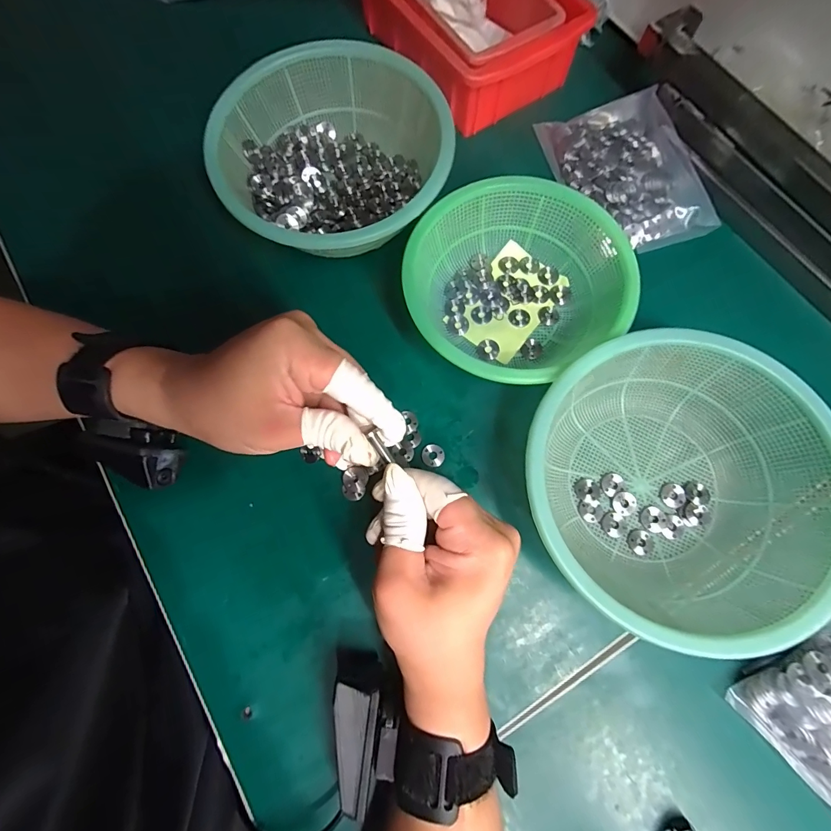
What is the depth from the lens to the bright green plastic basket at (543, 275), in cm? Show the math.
Edges: (401, 280), (640, 280)
Actual size across the view ≈ 18.4 cm
Size in the image = 640 - 401 = 239 px
Focal length ≈ 400 px
Distance from the camera = focal length × actual size / size in the image = 400 × 18.4 / 239 = 30.8 cm
